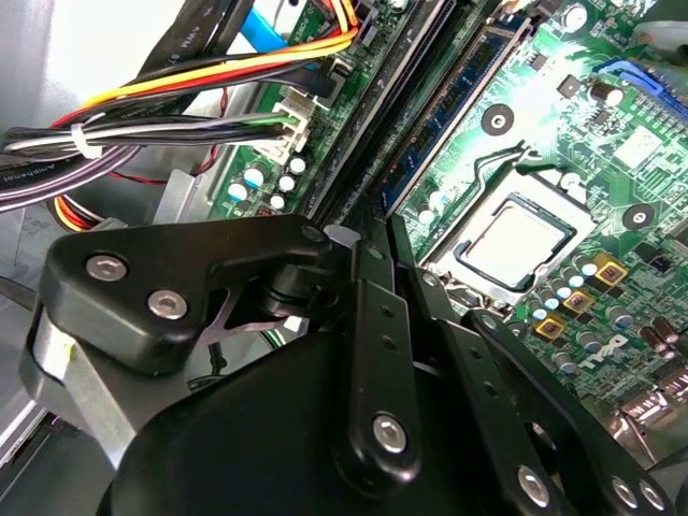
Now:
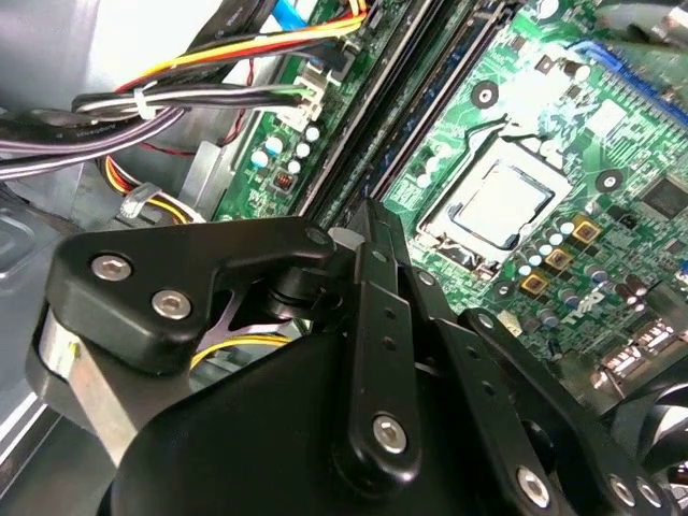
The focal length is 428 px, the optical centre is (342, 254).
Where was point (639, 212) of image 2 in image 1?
[671, 250]
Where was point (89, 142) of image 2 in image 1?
[22, 187]
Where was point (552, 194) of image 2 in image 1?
[572, 231]
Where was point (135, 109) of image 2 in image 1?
[76, 147]
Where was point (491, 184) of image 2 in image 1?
[504, 220]
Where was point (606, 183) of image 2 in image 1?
[635, 219]
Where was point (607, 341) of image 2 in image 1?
[630, 386]
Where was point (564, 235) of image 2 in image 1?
[585, 277]
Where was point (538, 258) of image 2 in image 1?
[555, 302]
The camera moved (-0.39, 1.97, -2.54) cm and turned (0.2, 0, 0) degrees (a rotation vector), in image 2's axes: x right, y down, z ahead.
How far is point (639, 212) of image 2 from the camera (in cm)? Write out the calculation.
Same point in image 1: (671, 250)
Lens distortion: small
Without the rotation = (671, 250) rotated by (-0.2, 0, 0) degrees = (671, 251)
Shift in y = 251 - 212 = 39 px
Pixels from centre = 251 - 254 = -3 px
Depth = (focal length * move down - pixels from centre * move ahead) / shift = (428 * 1.97 - (-3) * (-2.54)) / 39 = (843.16 - 7.62) / 39 = 835.54 / 39 = 21.4 cm
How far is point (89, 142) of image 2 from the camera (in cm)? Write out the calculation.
Same point in image 1: (22, 187)
Lens distortion: small
Without the rotation = (22, 187) rotated by (-0.2, 0, 0) degrees = (22, 189)
Shift in x = 22 - 89 = -67 px
Pixels from centre = 22 - 342 = -320 px
Depth = (focal length * move right - pixels from centre * move ahead) / shift = (428 * (-0.39) - (-320) * (-2.54)) / (-67) = (-166.92 - 812.8) / (-67) = -979.72 / (-67) = 14.6 cm
